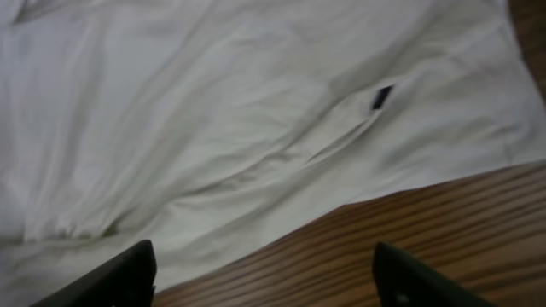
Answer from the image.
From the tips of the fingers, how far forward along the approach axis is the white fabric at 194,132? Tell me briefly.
The gripper's remaining advance to be level with the white fabric at 194,132 is 13.4 centimeters.

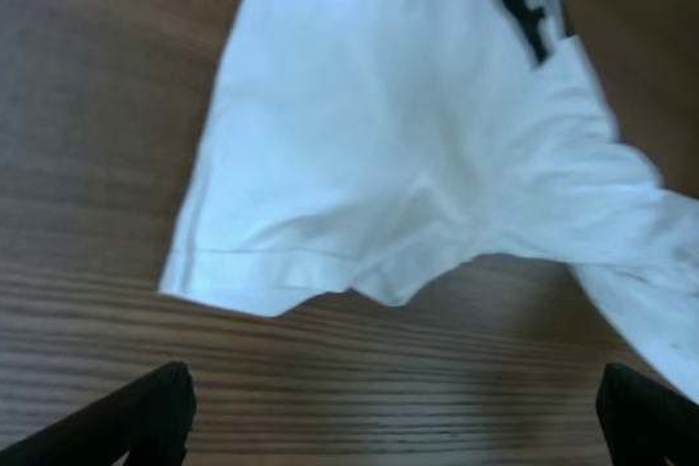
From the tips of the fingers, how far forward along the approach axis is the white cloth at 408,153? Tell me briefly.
The gripper's remaining advance to be level with the white cloth at 408,153 is 19.4 centimeters.

